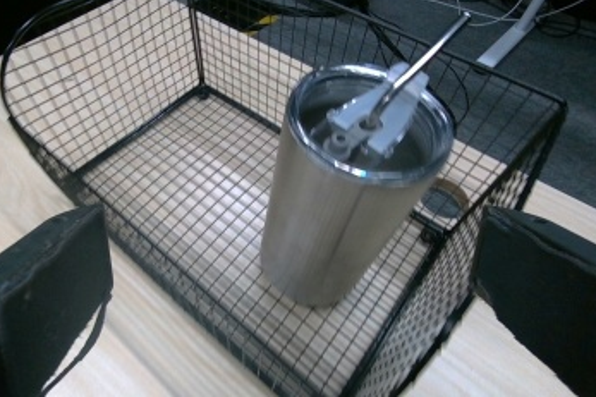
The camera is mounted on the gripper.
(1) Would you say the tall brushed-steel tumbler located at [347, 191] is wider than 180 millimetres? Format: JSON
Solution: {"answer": false}
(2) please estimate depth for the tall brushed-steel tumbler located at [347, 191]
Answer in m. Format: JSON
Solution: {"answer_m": 0.178}
